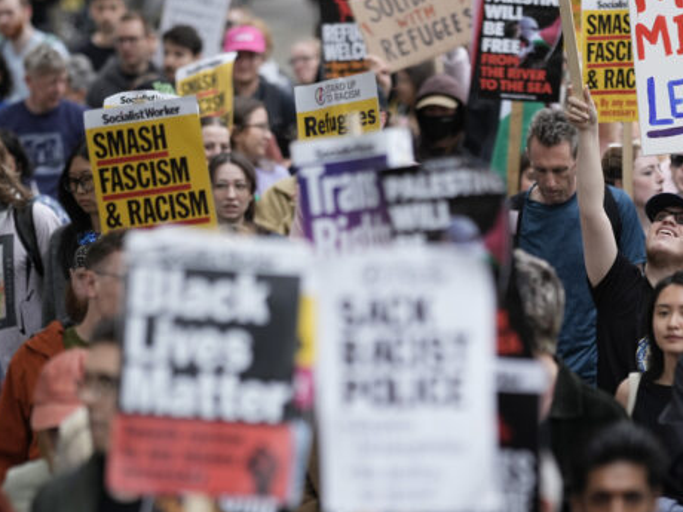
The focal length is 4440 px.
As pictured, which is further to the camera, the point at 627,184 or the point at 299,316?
the point at 627,184

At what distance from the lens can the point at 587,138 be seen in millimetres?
17307

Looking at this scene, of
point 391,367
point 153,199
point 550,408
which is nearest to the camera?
point 391,367

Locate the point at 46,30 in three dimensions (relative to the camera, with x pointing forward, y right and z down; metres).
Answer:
(48.44, -3.20, -2.45)

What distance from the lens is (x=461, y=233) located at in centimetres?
1030

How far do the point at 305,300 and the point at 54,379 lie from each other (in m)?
2.58

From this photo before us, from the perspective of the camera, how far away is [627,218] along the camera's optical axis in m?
18.1

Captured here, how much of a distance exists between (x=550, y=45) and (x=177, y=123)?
5503mm

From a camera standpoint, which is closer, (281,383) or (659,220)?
(281,383)

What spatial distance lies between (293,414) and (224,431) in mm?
184

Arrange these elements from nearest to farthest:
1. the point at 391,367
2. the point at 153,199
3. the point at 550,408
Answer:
1. the point at 391,367
2. the point at 550,408
3. the point at 153,199

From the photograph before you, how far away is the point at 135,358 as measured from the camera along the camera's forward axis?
9618 millimetres

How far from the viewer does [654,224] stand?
1737 centimetres

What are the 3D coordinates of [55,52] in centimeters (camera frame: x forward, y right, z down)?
(2545, -163, -116)

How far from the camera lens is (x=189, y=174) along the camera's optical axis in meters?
17.2

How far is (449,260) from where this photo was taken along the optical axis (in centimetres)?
933

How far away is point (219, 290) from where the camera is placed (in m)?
9.57

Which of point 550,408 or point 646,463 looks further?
point 550,408

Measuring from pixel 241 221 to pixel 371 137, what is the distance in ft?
29.0

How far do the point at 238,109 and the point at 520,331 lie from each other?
43.0ft

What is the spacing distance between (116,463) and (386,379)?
2.05 ft

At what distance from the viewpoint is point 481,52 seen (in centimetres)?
2239

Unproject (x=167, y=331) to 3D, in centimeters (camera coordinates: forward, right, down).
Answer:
(959, -38, 16)
